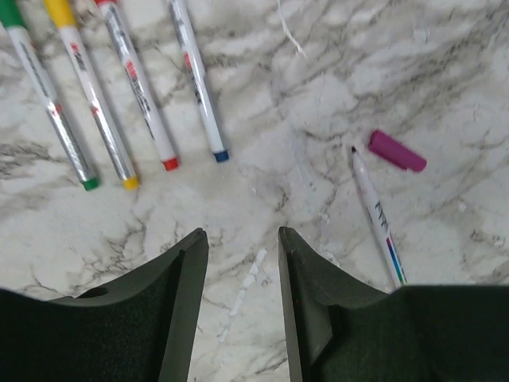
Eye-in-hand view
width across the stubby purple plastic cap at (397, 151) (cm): 1.4
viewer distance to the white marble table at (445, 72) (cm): 19.8
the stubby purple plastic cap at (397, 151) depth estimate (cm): 20.3
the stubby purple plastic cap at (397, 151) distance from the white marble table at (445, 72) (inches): 2.3
